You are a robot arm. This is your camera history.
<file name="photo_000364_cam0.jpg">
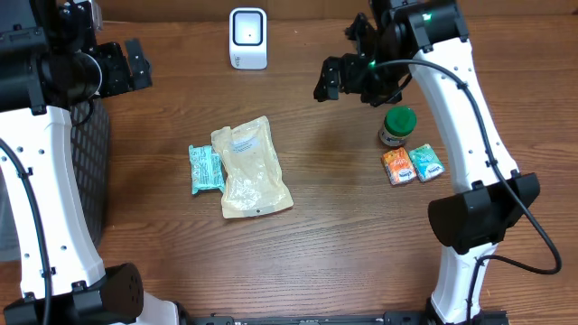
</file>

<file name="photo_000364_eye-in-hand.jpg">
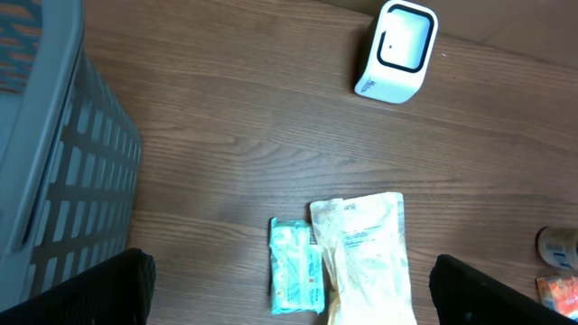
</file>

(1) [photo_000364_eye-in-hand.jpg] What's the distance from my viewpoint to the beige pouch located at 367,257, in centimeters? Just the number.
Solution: 40.9
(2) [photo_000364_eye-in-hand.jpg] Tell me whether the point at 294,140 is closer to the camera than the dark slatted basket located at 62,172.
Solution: No.
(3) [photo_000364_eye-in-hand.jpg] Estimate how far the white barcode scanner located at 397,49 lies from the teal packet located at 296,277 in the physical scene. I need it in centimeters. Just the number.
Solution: 34.7
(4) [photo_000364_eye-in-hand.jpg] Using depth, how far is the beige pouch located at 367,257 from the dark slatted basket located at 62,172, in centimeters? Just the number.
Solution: 36.1
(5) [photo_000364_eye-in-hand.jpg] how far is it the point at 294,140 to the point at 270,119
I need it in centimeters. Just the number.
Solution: 4.7
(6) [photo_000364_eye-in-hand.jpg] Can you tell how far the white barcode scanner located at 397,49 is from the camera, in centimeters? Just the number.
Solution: 41.7
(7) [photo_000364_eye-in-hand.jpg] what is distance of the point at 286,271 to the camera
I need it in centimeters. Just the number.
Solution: 39.3
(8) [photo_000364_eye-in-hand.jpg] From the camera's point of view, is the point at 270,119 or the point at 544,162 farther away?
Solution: point at 544,162
